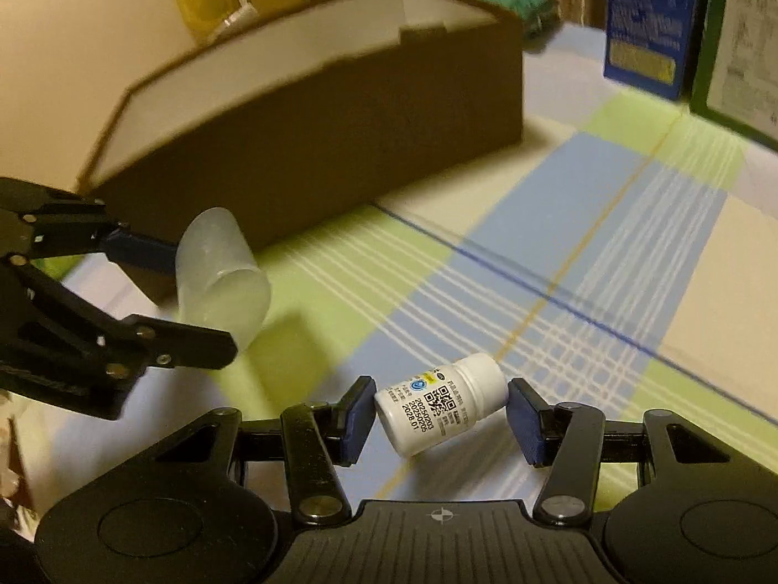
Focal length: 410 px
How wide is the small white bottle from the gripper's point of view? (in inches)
0.9 in
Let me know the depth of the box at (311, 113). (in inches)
9.3 in
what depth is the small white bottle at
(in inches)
5.1 in
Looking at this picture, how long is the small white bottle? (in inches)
1.7 in
